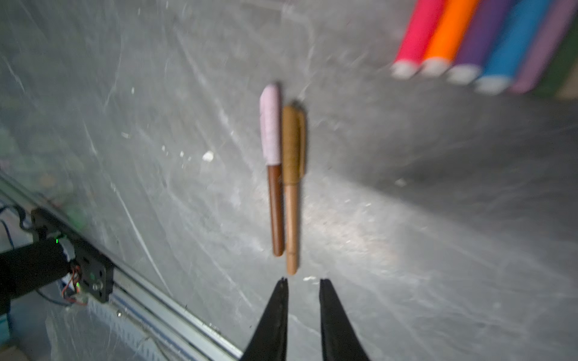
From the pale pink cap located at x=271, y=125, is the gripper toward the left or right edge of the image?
right

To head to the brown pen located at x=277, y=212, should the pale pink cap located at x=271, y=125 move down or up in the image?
down

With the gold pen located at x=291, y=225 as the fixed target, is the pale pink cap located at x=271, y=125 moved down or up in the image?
down

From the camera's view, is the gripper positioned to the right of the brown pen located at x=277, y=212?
yes

